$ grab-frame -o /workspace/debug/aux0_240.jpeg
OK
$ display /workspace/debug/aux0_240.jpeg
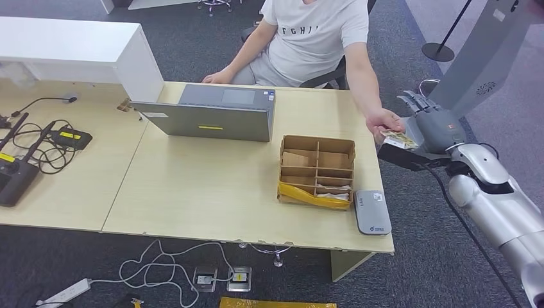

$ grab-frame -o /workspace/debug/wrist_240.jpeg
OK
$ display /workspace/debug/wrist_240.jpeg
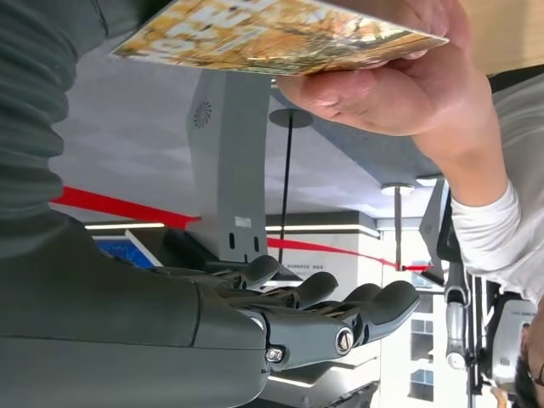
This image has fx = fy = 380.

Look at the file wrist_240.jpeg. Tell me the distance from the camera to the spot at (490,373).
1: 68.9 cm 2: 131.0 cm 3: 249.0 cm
2: 131.0 cm
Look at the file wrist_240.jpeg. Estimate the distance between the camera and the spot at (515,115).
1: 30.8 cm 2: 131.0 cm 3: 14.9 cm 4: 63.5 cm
4: 63.5 cm
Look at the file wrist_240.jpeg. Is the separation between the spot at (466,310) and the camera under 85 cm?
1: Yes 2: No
2: No
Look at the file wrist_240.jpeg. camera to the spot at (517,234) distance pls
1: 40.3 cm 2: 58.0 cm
2: 58.0 cm
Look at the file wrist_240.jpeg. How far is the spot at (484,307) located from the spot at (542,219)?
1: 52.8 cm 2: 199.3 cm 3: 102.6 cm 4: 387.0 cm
3: 102.6 cm
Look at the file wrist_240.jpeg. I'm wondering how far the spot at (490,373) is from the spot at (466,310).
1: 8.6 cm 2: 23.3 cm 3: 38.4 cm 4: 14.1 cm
2: 23.3 cm
